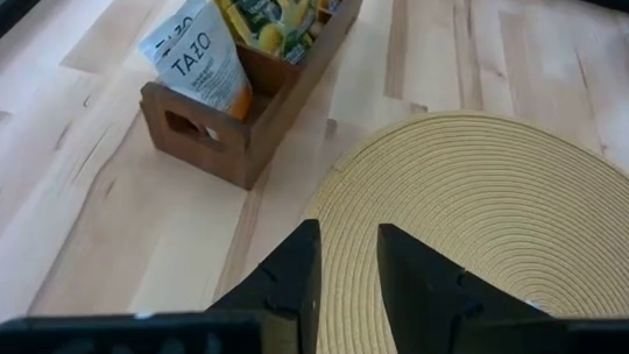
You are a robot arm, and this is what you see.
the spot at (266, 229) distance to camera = 256 millimeters
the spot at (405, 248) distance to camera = 87 millimeters
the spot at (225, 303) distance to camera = 63 millimeters
